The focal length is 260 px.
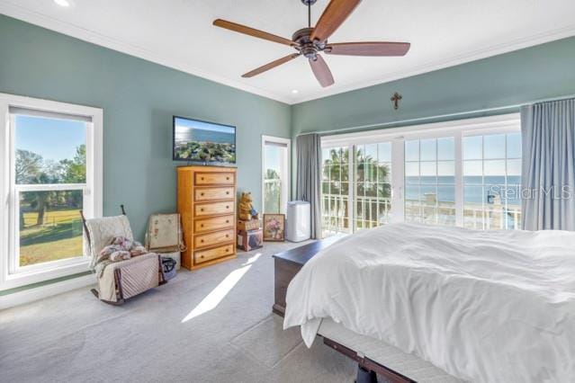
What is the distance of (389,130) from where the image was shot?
421cm

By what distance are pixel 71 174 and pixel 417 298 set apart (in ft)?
11.9

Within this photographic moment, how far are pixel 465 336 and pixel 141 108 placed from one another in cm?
391

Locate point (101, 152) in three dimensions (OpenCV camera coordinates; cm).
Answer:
(-220, -46, 304)

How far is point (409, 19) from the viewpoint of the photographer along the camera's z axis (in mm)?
2633

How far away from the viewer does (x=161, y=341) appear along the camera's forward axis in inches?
78.2

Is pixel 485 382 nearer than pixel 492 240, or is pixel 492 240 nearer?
pixel 485 382

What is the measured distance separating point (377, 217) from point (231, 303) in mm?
2946

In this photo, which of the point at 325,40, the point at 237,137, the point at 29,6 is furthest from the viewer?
the point at 237,137

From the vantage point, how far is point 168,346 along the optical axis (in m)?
1.92

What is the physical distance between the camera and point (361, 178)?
473 cm

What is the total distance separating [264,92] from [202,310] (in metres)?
3.93

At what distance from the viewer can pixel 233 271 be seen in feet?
11.3

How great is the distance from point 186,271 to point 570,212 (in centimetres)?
456

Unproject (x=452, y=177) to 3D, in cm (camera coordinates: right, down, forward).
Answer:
(238, -20, 373)

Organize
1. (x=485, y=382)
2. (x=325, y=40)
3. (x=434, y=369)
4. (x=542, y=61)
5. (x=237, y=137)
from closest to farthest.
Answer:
(x=485, y=382)
(x=434, y=369)
(x=325, y=40)
(x=542, y=61)
(x=237, y=137)

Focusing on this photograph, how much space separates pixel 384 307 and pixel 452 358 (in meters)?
0.33

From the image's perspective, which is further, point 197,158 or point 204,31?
point 197,158

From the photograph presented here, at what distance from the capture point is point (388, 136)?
14.0 ft

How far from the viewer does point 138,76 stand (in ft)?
11.0

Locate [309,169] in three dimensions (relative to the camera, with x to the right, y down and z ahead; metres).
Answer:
(0.45, -0.45, 5.21)

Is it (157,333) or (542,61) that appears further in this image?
(542,61)

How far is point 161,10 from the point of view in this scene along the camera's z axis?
2516 millimetres
